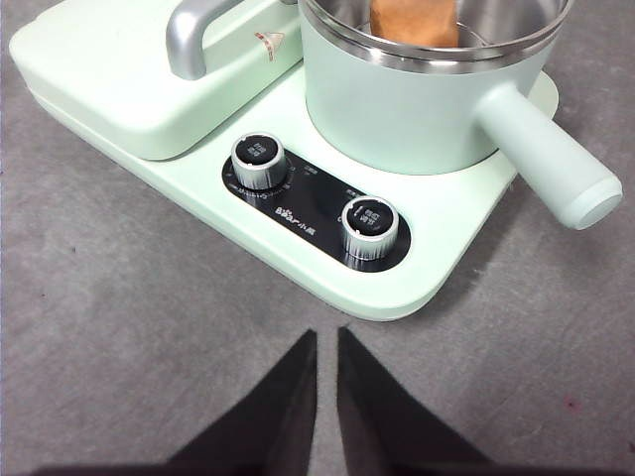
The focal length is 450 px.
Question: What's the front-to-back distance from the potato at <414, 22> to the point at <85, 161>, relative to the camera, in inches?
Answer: 4.7 inches.

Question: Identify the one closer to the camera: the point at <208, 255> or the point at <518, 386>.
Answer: The point at <518, 386>.

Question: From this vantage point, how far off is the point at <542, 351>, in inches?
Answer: 11.3 inches.

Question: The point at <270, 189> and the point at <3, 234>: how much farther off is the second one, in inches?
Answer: 2.0 inches.

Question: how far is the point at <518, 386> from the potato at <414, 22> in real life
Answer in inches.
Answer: 8.9 inches.

